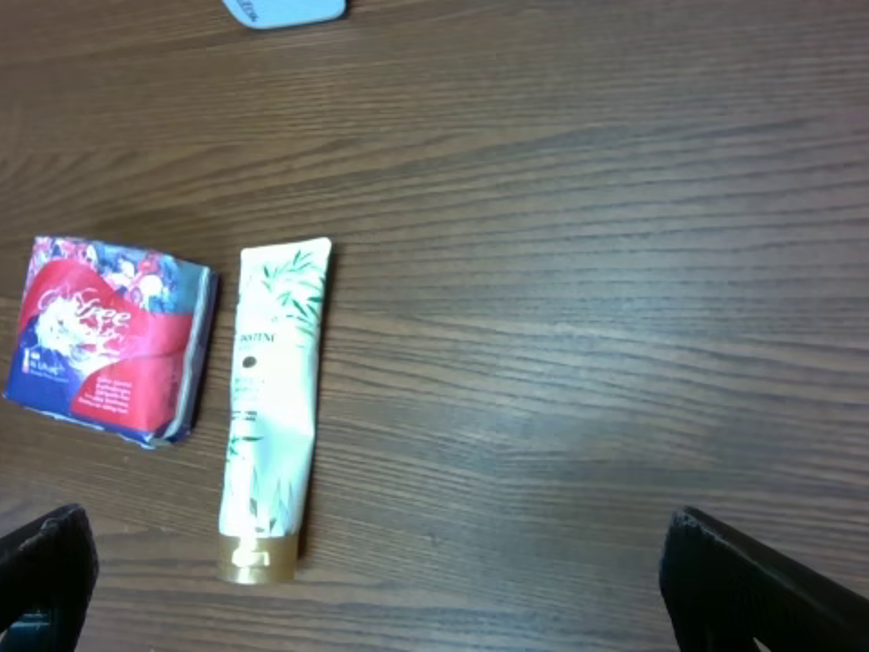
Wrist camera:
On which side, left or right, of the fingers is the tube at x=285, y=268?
That's left.
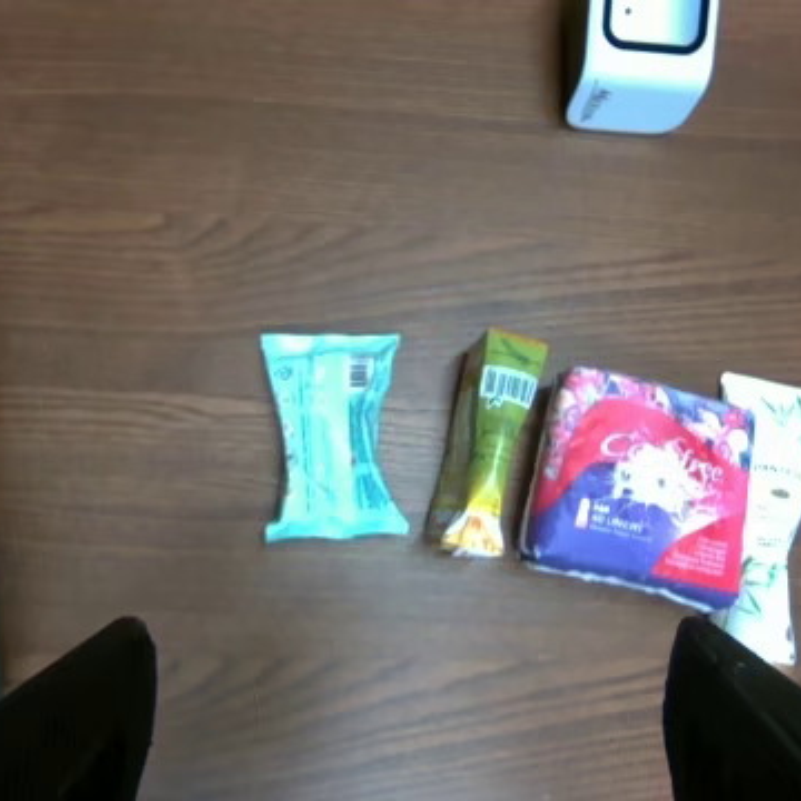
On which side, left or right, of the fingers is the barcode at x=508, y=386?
That's right.
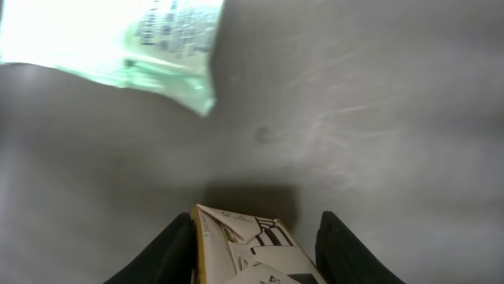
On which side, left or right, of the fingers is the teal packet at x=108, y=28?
That's left.
